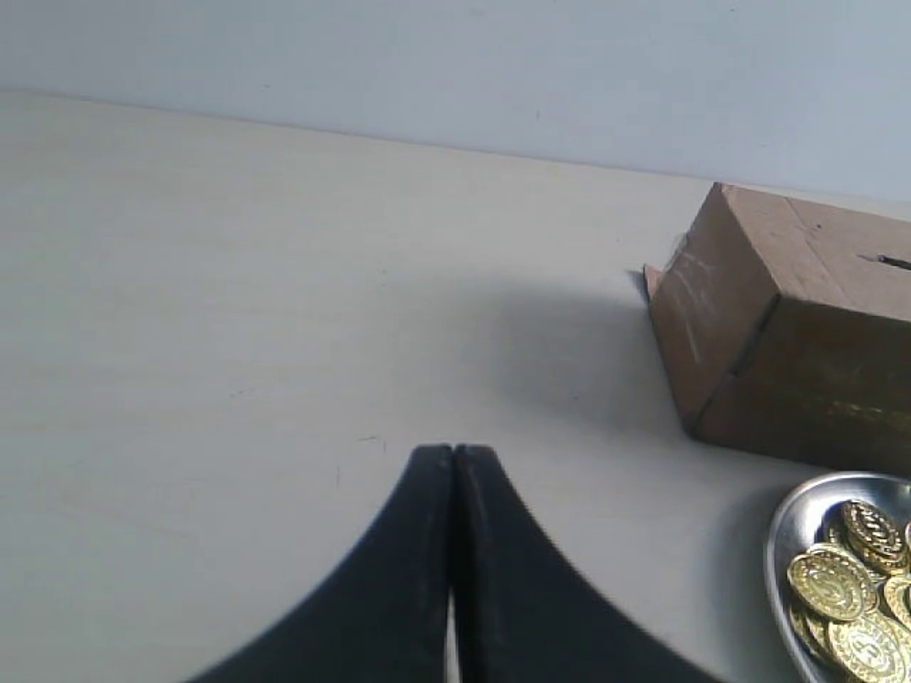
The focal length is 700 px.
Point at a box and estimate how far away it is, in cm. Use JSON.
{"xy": [779, 306], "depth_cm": 34.8}
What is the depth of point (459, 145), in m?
0.689
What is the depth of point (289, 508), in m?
0.313
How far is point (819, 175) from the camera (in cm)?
78.2
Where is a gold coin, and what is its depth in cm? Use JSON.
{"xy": [830, 589], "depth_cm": 32.2}
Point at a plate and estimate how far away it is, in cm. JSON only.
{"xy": [799, 515], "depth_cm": 36.0}
